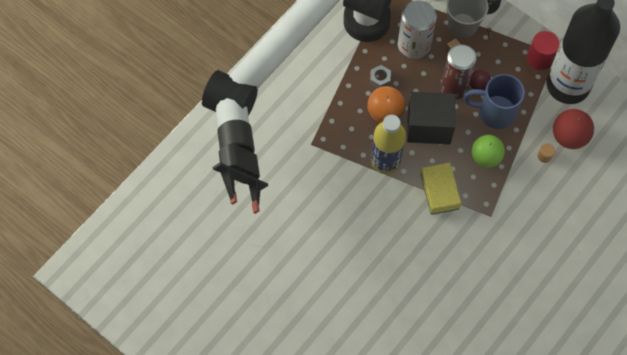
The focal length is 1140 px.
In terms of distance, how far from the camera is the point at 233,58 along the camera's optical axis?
314.5 centimetres

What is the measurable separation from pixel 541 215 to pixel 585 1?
0.803 metres

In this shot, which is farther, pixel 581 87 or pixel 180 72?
pixel 180 72

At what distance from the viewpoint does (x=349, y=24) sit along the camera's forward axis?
225.2 cm

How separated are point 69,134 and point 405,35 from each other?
1.215 m

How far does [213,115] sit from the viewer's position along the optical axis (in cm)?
221.8

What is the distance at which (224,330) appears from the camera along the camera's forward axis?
2.057 meters

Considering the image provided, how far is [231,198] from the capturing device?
6.277ft

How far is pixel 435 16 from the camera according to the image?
7.086 feet

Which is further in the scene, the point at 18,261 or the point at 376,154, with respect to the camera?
the point at 18,261

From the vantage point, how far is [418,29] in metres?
2.151

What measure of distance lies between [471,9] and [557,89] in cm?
24.2

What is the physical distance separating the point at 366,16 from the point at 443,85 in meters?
0.201

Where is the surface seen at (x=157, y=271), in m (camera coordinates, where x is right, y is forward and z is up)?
(-0.287, 2.099, -0.174)

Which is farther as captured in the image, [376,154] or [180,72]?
[180,72]

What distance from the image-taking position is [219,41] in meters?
3.166

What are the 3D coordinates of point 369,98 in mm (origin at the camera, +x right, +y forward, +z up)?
(107, 2179, 151)
